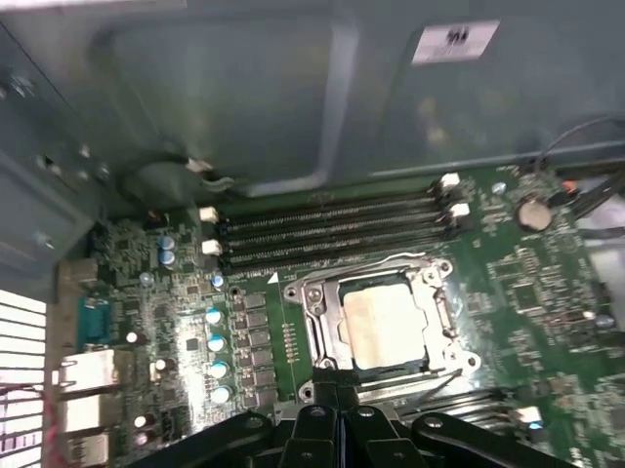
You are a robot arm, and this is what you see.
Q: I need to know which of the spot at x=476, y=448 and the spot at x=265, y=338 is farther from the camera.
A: The spot at x=265, y=338
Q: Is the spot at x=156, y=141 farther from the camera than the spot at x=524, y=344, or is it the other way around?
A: The spot at x=524, y=344
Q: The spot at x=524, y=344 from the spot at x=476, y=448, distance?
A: 15.2 centimetres
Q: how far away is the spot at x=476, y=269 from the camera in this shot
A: 23.9 centimetres
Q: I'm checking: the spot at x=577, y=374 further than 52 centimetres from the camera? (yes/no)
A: No
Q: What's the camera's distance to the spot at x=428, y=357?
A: 21.5 centimetres
